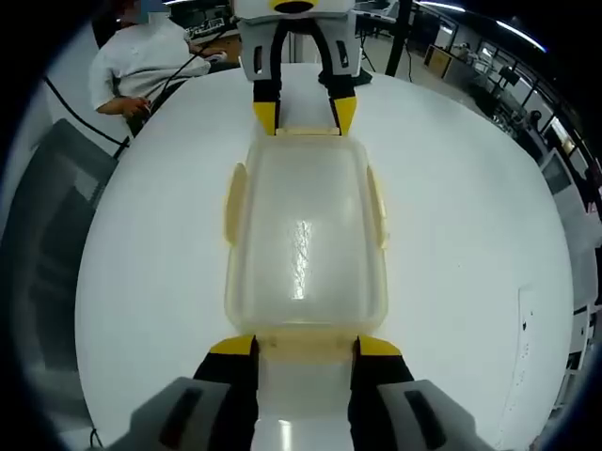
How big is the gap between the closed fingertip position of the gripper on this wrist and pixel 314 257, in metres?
0.044

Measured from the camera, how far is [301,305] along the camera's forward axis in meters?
0.121

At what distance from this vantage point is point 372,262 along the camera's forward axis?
0.139m

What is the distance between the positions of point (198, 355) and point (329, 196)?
0.163m

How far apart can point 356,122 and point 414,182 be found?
0.336ft

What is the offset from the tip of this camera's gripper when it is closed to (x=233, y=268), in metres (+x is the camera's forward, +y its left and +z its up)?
(0.009, 0.061, 0.035)

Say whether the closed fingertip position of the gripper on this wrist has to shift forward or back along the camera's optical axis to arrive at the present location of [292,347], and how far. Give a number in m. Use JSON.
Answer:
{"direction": "back", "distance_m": 0.019}

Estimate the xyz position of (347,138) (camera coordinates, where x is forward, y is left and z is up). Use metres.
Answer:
(0.185, -0.047, 0.107)

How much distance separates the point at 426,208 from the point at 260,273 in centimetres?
15.9

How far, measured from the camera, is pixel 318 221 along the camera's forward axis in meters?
0.146

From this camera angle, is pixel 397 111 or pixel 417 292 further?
pixel 397 111

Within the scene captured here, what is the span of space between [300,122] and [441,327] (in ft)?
0.825

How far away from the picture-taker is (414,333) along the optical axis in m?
0.122

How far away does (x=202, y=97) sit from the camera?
240 mm

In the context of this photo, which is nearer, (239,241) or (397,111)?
(239,241)

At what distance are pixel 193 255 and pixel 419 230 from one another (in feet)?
0.627

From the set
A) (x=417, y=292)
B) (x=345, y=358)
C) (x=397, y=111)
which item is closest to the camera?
(x=345, y=358)

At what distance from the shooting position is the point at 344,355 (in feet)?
0.355

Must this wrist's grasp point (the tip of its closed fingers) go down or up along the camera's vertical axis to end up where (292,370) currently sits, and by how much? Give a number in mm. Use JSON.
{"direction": "down", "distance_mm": 32}

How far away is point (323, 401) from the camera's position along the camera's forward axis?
0.342 ft

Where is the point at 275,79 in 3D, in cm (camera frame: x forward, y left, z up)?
(13.1, 2.4, 14.3)

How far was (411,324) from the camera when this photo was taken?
12.4 cm

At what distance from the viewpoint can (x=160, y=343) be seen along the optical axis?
0.114 m

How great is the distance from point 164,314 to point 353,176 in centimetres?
20.0

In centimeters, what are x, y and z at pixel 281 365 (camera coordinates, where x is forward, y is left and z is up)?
(11.1, 1.4, -8.3)

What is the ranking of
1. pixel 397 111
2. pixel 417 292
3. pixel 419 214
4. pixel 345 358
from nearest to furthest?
1. pixel 345 358
2. pixel 417 292
3. pixel 419 214
4. pixel 397 111

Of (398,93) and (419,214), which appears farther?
(398,93)
